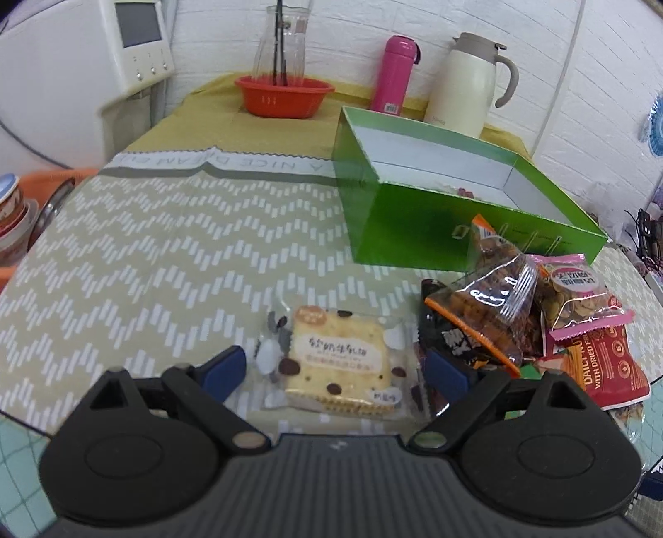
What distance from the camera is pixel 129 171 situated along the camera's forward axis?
0.900ft

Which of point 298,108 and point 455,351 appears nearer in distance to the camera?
point 455,351

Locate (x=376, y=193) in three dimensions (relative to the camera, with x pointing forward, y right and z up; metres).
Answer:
(0.189, 0.022, 0.051)

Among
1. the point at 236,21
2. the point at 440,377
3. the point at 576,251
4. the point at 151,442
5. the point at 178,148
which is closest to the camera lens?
the point at 151,442

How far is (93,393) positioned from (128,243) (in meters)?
0.171

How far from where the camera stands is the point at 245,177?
0.299m

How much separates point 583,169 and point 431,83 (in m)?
0.627

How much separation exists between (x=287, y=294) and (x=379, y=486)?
157 mm

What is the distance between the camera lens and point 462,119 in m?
0.543

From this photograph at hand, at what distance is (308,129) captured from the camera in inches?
17.55

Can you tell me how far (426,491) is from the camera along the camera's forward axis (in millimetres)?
45

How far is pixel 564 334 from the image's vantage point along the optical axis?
0.536 feet

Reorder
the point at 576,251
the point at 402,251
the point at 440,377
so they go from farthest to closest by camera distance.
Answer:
the point at 576,251, the point at 402,251, the point at 440,377

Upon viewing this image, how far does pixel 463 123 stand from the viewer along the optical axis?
55.0cm

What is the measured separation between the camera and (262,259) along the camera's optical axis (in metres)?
0.215

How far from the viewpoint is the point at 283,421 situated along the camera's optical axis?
5.36 inches

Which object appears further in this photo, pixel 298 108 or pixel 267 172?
pixel 298 108

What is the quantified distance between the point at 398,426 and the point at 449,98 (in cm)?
61.6

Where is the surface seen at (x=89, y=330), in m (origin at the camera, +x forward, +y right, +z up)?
(0.139, -0.154, -0.034)

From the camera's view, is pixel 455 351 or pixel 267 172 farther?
pixel 267 172

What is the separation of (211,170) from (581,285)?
0.357 metres

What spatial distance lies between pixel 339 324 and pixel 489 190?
0.362m

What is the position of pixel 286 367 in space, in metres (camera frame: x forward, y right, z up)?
(0.141, -0.026, -0.044)
